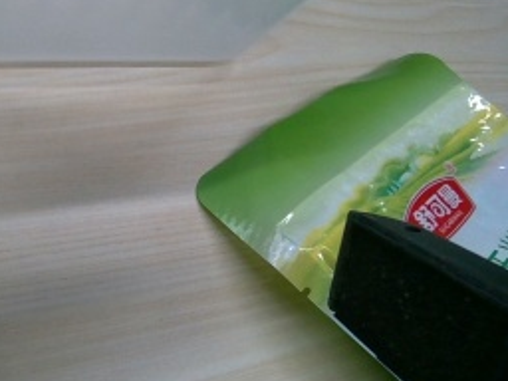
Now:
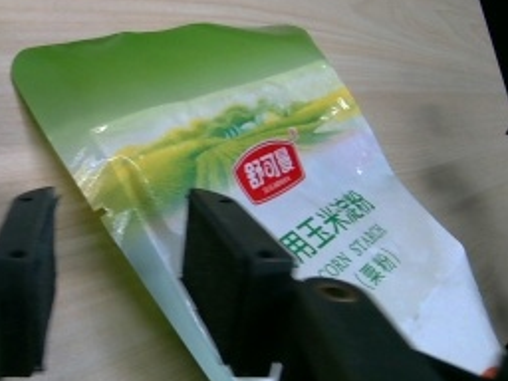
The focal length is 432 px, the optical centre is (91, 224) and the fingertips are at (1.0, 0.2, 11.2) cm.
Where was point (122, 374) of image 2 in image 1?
[293, 368]
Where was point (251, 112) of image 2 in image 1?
[404, 162]
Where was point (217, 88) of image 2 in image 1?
[366, 149]
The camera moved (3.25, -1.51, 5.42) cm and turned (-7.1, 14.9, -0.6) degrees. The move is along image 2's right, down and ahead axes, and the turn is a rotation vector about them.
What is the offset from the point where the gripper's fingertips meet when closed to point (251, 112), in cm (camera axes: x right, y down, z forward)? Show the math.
Match in image 1: (404, 162)
Lens distortion: too large to triangulate
Depth ≈ 16.7 cm
Right of the camera = (x - centre x) · depth / focal length = (251 - 91) · 16.7 / 432 = 6.2 cm
Down from the camera = (y - centre y) · depth / focal length = (112 - 224) · 16.7 / 432 = -4.3 cm
Offset = (right, down, depth) - fingertips = (6.2, -4.3, 16.7) - (1.0, 0.2, 11.2) = (5.2, -4.5, 5.5) cm
If I closed now, would that point be between the fingertips? no
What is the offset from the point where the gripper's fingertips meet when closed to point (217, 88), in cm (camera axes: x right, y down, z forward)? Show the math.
Match in image 1: (366, 149)
Lens distortion: too large to triangulate
Depth ≈ 16.3 cm
Right of the camera = (x - centre x) · depth / focal length = (217 - 91) · 16.3 / 432 = 4.8 cm
Down from the camera = (y - centre y) · depth / focal length = (88 - 224) · 16.3 / 432 = -5.1 cm
Offset = (right, down, depth) - fingertips = (4.8, -5.1, 16.3) - (1.0, 0.2, 11.2) = (3.8, -5.3, 5.1) cm
If I closed now, would that point be between the fingertips? no
